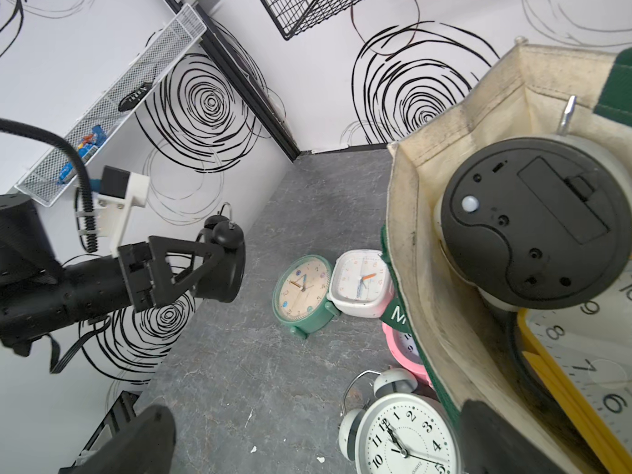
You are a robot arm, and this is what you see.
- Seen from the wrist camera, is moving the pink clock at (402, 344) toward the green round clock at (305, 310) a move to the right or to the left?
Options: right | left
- left
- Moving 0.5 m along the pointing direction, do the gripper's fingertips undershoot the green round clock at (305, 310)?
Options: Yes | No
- No
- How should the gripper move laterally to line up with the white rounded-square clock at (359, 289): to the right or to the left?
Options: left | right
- right
